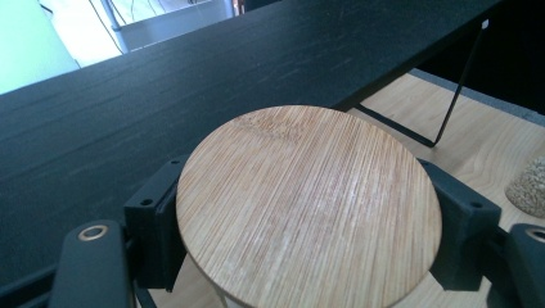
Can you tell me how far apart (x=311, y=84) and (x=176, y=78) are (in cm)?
11.1

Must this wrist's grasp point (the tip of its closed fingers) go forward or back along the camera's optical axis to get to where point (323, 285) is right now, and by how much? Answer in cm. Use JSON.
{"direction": "back", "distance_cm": 5.9}

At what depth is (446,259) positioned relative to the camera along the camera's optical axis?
0.072m

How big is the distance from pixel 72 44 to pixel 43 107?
248.4 cm

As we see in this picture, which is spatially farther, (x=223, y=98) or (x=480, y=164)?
(x=480, y=164)

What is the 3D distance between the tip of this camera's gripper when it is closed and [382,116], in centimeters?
45.5

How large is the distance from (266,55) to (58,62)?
1.589 meters

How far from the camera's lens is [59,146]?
7.02 inches

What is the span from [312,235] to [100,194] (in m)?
0.134

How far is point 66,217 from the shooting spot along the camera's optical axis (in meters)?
0.139

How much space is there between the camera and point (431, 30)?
272mm

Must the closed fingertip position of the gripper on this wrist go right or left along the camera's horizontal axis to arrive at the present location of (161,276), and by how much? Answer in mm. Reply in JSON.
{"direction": "left", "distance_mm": 38}

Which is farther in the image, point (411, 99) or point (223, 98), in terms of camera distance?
point (411, 99)

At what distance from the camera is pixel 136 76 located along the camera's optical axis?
239mm

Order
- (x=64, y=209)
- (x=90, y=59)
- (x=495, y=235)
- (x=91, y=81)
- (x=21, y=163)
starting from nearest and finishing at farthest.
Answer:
(x=495, y=235), (x=64, y=209), (x=21, y=163), (x=91, y=81), (x=90, y=59)

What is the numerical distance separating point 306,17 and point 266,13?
4.9 cm

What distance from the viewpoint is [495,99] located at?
1.172 metres

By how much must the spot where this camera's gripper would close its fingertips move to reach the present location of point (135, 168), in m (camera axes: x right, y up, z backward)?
(-0.089, -0.001, -0.048)

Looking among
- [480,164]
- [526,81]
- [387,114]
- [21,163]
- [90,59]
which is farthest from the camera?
[90,59]

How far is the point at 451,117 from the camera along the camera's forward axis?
508 millimetres

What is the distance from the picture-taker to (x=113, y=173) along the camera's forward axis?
0.521ft

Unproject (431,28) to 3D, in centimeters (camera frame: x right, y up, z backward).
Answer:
(15.7, 12.4, -27.3)

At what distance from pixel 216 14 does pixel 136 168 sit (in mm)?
1956

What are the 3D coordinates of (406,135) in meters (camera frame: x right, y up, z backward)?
(0.233, 0.033, -0.482)

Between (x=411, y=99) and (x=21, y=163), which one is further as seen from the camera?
(x=411, y=99)

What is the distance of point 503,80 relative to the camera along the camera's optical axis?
1066mm

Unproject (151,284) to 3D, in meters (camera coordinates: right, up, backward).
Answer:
(-0.031, -0.033, -0.071)
